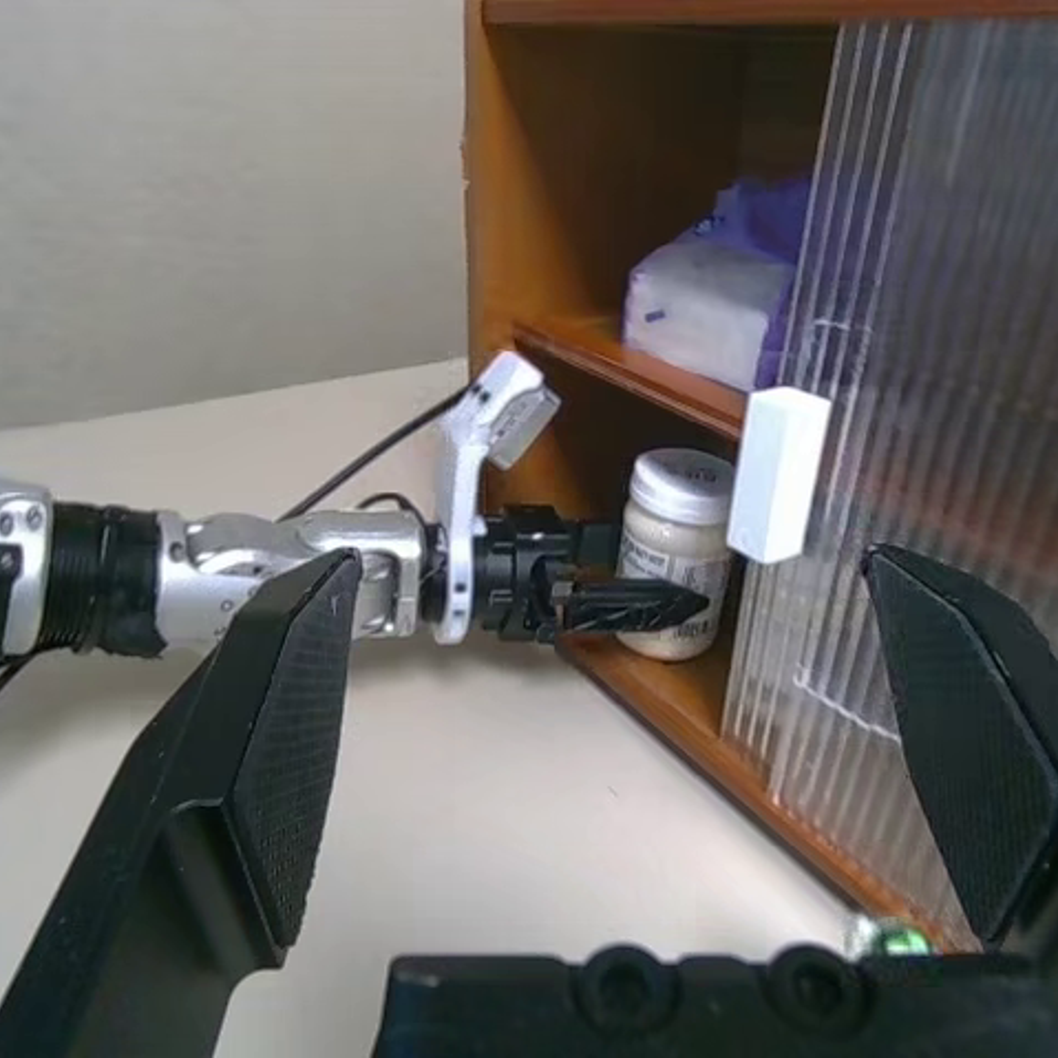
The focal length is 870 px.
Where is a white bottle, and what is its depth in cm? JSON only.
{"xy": [679, 489], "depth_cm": 37.0}
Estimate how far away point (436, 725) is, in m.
0.402
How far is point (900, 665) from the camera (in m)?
0.100
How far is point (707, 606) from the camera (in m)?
0.394
